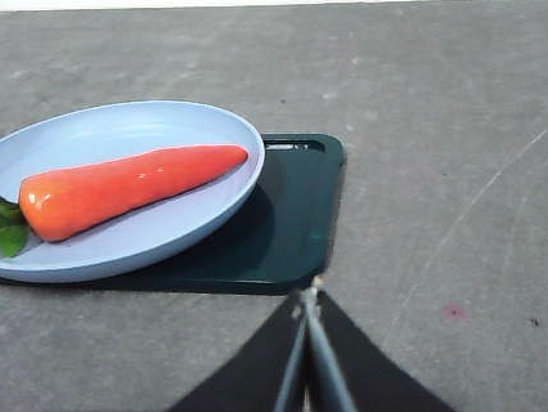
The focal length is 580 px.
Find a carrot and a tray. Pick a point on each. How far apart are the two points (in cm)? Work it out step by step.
Carrot: pixel (63, 201), depth ~ 31.8 cm
Tray: pixel (273, 246), depth ~ 32.8 cm
Gap in the image plane ~ 11.7 cm
Depth gap = 32.8 - 31.8 = 1.0 cm
Distance = sqrt(gap in the image plane**2 + depth gap**2) = sqrt(11.7**2 + 1.0**2) = 11.7 cm
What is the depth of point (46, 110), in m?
0.516
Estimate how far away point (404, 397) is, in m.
0.084
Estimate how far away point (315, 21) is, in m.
0.674
